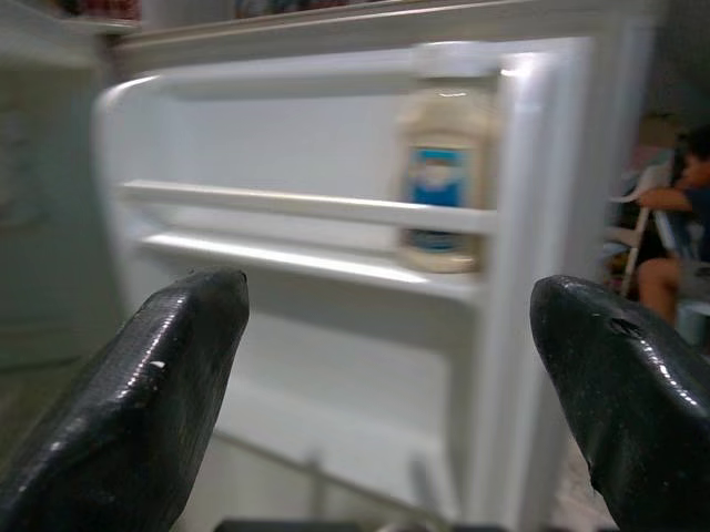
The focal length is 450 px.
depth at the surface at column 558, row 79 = 0.270 metres.
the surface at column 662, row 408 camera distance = 0.063 metres.
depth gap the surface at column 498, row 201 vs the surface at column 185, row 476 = 0.205 metres.
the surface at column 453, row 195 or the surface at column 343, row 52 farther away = The surface at column 343, row 52.
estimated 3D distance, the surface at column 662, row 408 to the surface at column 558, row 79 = 0.258 metres.
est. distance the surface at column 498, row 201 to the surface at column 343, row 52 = 0.162 metres.
